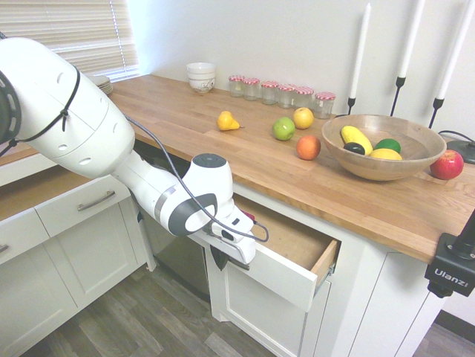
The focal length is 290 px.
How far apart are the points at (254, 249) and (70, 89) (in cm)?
49.2
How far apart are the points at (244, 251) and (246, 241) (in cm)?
2.3
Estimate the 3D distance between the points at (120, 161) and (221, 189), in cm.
23.9
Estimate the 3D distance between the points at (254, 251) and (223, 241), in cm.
7.4
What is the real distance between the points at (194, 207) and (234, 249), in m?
0.189
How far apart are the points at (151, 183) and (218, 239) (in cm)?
21.9
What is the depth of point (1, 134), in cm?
24.5
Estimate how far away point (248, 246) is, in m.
0.640
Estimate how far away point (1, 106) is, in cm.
24.2
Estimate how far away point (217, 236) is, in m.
0.687
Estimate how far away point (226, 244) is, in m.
0.675
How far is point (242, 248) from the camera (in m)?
0.630
